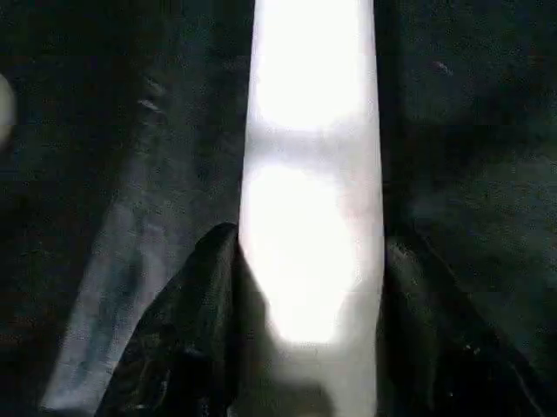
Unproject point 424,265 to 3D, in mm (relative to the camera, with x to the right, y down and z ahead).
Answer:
(32, 13, 77)

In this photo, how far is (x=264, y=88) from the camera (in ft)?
0.32

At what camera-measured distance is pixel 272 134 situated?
0.09 meters

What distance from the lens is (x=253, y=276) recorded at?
0.08 meters

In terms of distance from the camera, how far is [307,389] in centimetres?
7.6

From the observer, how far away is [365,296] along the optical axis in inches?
3.12

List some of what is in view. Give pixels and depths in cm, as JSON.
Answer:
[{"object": "inner white leg", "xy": [313, 174], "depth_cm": 8.6}]

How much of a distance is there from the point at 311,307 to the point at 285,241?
0.64 inches

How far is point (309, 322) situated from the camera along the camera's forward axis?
0.256 ft

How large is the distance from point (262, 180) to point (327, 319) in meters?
0.04

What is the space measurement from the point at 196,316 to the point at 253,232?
0.03 meters

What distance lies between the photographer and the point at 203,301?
0.223 feet

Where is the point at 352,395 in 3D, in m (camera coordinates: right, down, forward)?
(0.016, 0.041, 0.076)

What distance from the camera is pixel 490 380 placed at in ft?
0.19
